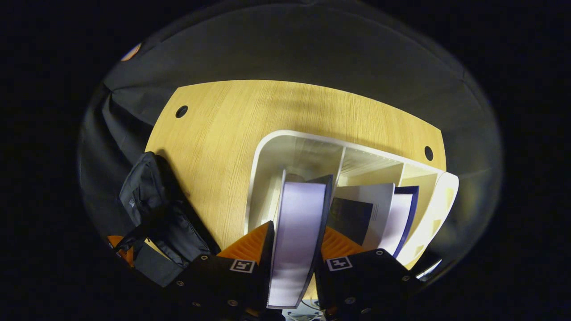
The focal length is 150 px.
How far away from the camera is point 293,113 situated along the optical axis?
1.104 feet

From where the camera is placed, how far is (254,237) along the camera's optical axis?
0.11m

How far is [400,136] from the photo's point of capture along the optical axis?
0.31 metres

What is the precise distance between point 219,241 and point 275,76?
0.53m

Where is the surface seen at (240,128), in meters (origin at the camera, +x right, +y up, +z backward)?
(-0.118, 0.104, -0.341)

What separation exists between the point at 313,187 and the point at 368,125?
0.32m

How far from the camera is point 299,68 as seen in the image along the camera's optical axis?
0.912ft

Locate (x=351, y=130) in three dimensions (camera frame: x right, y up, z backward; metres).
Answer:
(0.160, 0.096, -0.319)

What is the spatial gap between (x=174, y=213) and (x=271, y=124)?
365 mm

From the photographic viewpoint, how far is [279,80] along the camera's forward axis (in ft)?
1.15

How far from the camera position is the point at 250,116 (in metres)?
0.34

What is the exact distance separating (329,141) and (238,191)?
0.25 metres

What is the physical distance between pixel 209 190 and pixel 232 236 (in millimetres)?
142

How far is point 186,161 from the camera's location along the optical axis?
1.110 ft

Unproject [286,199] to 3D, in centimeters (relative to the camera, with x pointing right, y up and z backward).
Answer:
(0.0, -3.0, -10.5)

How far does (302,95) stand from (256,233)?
14.60 inches

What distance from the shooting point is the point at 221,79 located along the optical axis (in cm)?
35.5

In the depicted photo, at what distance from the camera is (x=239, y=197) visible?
0.31m
